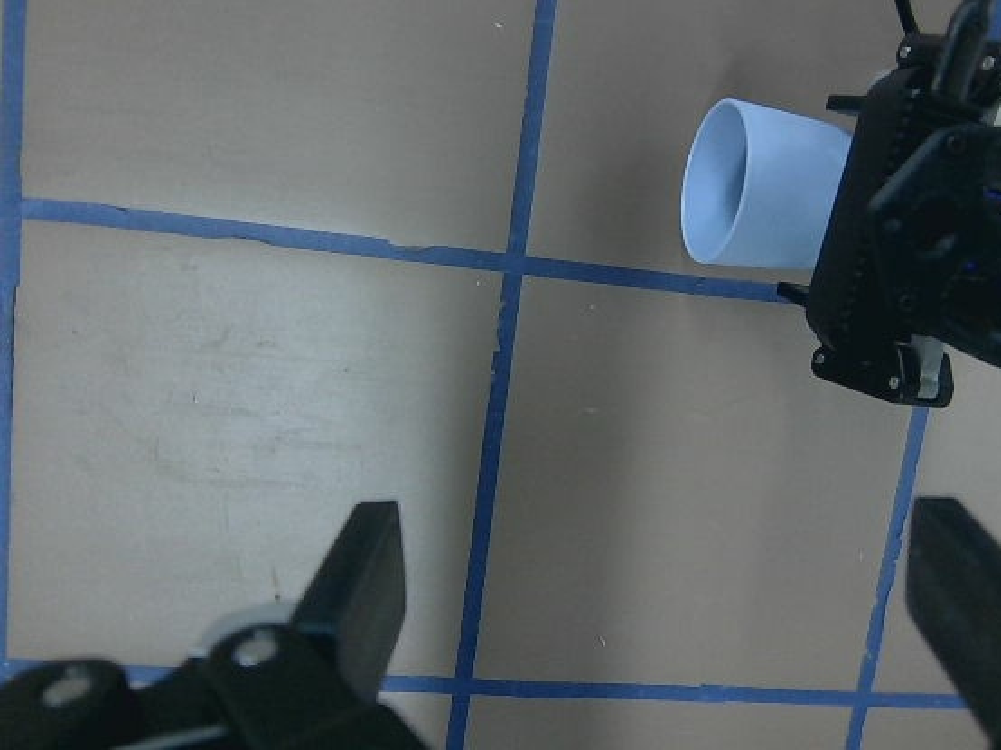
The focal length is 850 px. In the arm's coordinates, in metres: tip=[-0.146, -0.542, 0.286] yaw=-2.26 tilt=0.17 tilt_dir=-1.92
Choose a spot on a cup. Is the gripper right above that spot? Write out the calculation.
Cup: pixel (757, 181)
Going straight down, the gripper lands at: (538, 308)
Gap right in the picture ≈ 0.091 m
Gap up in the picture ≈ 0.062 m
Picture right, in the arm's axes = (cos(yaw), sin(yaw)) = (cos(-2.26), sin(-2.26)) = (-0.636, -0.772)
Picture up, in the arm's axes = (-sin(yaw), cos(yaw)) = (0.772, -0.636)
Move = gap right * picture right + gap up * picture up = 0.091 * (-0.636, -0.772) + 0.062 * (0.772, -0.636) = (-0.010, -0.110) m
Goal = tip + move = (-0.146, -0.542) + (-0.010, -0.110) = (-0.156, -0.652) m
Distance to move = sqrt((-0.010)^2 + (-0.110)^2) = 0.110 m
Lined up (within 0.02 m)? 0.110 >= 0.02, so no
